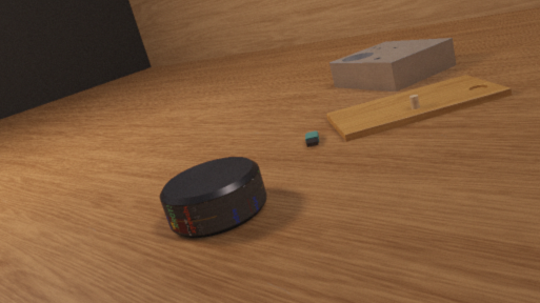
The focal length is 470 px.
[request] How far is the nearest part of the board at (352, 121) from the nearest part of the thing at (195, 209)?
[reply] about 4.6 inches
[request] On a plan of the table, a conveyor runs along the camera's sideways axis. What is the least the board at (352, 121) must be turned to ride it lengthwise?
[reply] about 5°
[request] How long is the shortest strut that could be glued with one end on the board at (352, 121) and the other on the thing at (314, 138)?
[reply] about 0.9 inches
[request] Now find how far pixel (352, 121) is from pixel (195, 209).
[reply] about 9.1 inches
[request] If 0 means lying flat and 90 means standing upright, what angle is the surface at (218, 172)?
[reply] about 0°
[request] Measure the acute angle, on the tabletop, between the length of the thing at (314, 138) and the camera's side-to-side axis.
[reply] about 85°
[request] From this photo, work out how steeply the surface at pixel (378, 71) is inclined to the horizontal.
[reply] about 90°
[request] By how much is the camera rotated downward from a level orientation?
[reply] about 18°
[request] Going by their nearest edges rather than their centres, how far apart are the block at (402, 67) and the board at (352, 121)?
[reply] about 1.5 inches
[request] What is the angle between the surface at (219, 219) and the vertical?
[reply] about 0°
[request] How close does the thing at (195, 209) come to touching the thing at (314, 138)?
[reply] about 3.7 inches
